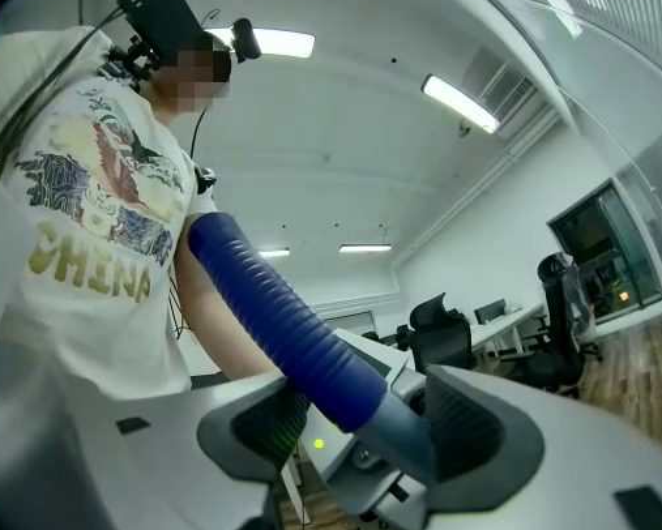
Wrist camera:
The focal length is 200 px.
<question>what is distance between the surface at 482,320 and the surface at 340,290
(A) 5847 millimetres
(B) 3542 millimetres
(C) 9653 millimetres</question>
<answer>(B)</answer>
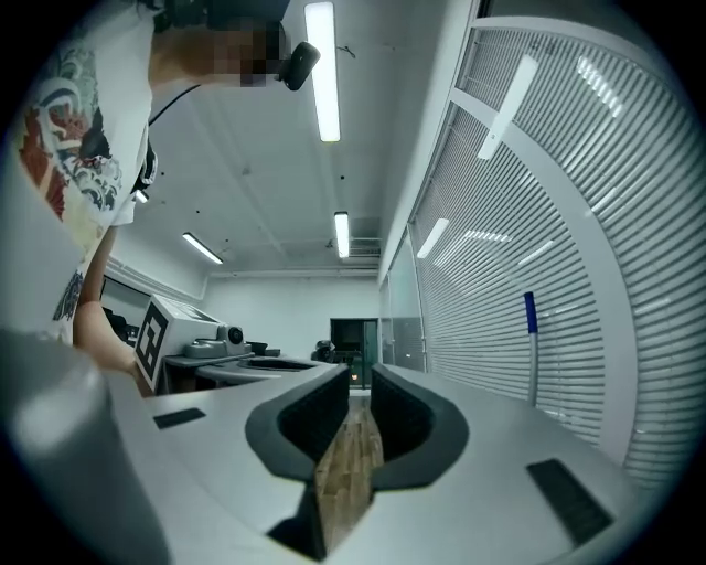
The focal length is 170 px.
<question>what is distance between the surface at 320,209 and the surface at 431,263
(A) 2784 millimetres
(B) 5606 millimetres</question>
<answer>(A)</answer>
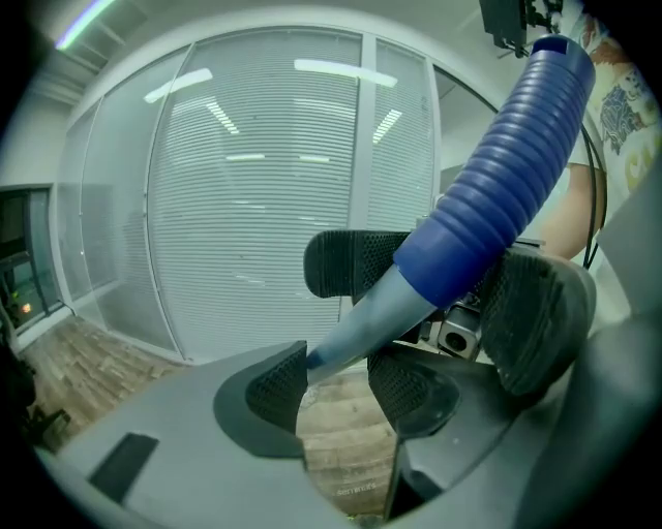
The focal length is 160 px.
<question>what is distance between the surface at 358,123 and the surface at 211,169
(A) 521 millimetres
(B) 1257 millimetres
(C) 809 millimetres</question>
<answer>(C)</answer>
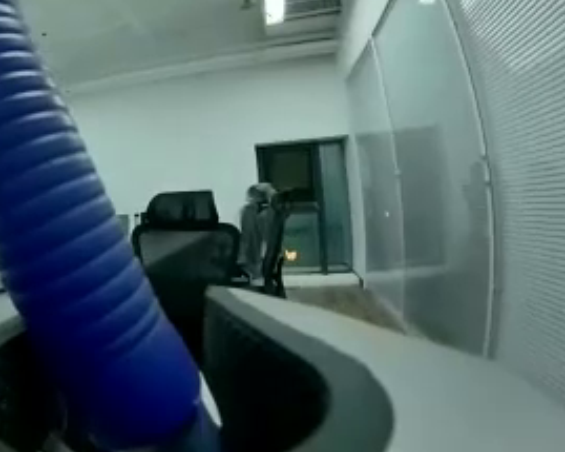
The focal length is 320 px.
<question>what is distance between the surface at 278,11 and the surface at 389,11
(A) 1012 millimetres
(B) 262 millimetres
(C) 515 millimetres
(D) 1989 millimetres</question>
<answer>(A)</answer>
